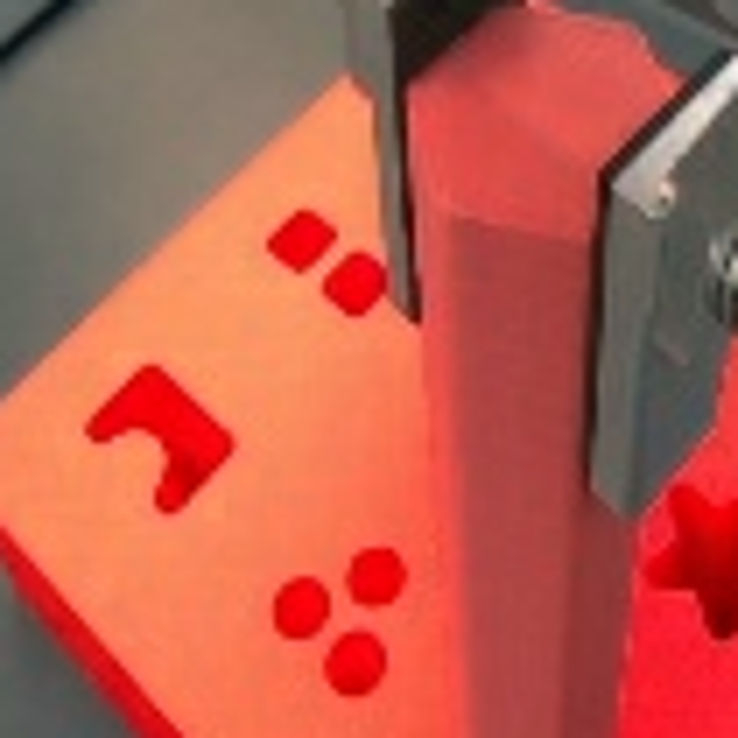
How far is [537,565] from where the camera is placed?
152 mm

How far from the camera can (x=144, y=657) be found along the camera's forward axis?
0.28m

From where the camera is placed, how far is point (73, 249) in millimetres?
447

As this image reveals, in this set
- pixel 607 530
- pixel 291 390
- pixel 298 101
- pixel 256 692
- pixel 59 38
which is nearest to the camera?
pixel 607 530

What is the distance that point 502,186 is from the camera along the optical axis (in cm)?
12.5

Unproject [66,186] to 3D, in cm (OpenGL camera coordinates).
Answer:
(-12.0, 5.3, -46.7)

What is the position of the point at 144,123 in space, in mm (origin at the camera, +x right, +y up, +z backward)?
(-92, 75, -483)

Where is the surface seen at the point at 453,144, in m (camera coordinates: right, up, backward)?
(0.010, 0.019, -0.130)

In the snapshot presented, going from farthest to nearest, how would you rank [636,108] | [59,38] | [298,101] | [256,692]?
[59,38]
[298,101]
[256,692]
[636,108]

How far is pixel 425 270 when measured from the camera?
13.6 centimetres

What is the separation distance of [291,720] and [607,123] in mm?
168

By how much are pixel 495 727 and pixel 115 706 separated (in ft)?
0.60

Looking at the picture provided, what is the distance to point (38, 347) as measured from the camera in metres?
0.42

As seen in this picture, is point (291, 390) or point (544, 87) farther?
point (291, 390)

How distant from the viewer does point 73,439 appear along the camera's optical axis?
325mm

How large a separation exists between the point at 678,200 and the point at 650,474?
30 millimetres

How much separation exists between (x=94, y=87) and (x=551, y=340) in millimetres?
405

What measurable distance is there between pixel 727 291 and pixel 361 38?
51 millimetres

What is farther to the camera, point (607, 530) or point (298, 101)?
point (298, 101)

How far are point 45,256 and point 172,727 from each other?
0.703 feet

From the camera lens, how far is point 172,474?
0.35 meters

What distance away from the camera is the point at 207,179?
45.8 cm
